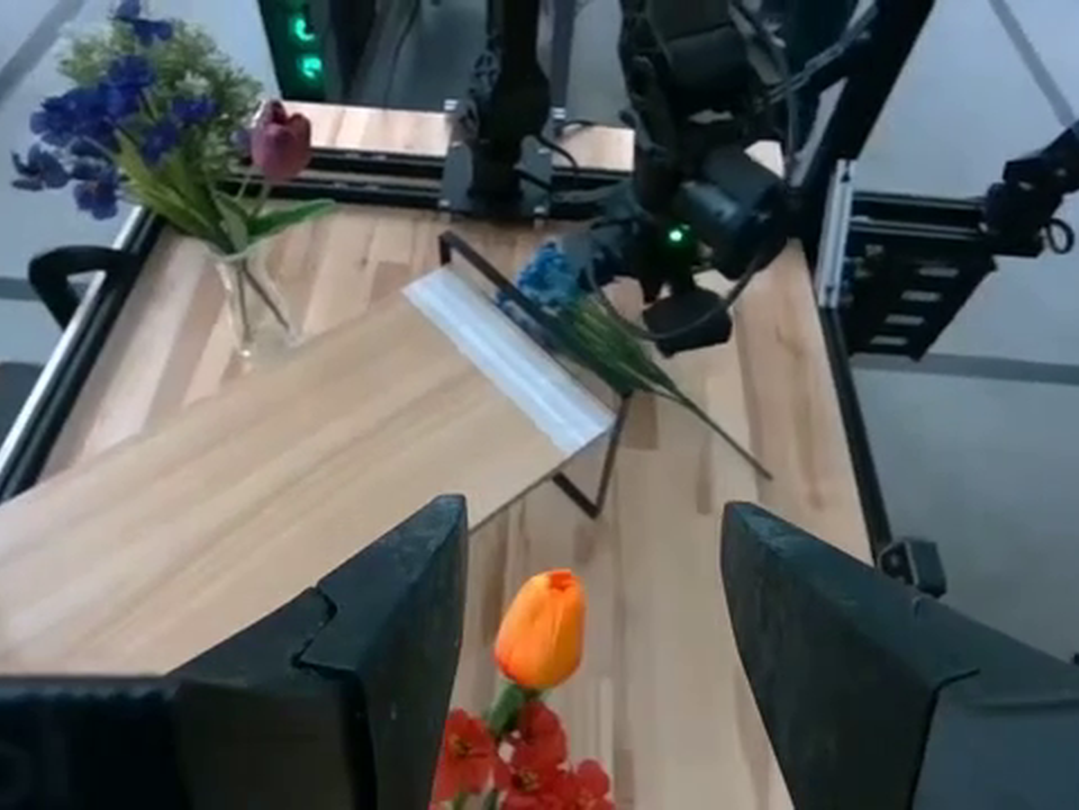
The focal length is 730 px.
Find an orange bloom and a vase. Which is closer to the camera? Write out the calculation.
Orange bloom: pixel (542, 626), depth ≈ 26.8 cm
Vase: pixel (257, 338), depth ≈ 70.9 cm
Comparison: 26.8 < 70.9
Closer: orange bloom
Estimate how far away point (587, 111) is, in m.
2.424
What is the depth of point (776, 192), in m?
0.468
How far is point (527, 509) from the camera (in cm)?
63.4
